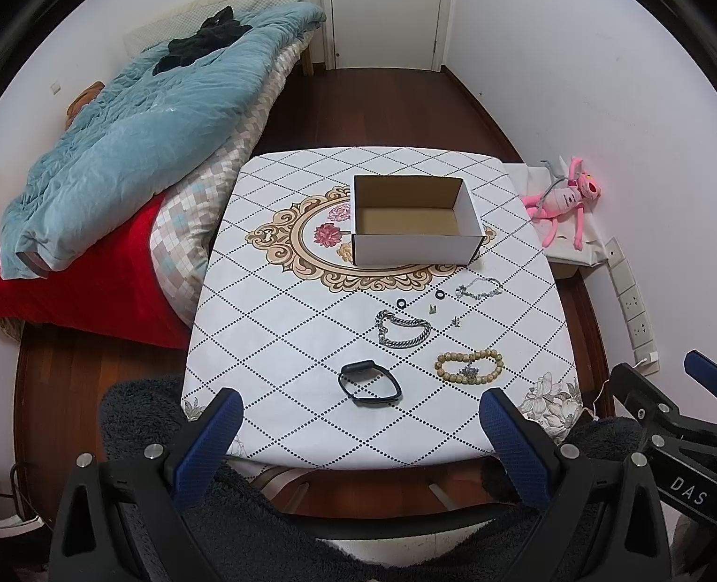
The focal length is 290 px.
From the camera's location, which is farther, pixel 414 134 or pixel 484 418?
pixel 414 134

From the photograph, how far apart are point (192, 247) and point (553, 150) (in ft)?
4.170

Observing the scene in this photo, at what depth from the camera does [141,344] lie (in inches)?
32.13

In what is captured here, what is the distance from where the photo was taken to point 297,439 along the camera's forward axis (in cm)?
30.9

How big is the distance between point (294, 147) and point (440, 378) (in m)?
1.319

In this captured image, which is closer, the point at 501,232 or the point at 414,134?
the point at 501,232

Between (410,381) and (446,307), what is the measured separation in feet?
0.378

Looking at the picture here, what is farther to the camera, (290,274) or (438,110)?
(438,110)

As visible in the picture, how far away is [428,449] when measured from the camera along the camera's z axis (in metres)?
0.302

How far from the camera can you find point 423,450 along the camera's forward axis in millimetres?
301

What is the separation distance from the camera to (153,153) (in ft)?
1.270

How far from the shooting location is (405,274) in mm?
413

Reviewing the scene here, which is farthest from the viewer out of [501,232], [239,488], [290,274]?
[501,232]

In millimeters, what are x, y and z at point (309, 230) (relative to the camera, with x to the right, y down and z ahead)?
(-79, -99, 453)

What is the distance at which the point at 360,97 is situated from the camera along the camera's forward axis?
5.083 feet

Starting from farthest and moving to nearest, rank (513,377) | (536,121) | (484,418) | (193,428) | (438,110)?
(438,110) → (536,121) → (513,377) → (484,418) → (193,428)

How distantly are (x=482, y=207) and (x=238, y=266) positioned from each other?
43.3 centimetres

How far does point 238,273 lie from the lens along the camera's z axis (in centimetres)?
41.6

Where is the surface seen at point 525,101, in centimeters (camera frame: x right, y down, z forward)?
(77.7, -90.6, 96.2)

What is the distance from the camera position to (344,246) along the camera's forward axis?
43.7cm

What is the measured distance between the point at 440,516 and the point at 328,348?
290mm

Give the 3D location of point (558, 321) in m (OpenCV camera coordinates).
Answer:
(0.315, 0.044, 0.373)

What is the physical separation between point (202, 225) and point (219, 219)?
0.054 meters
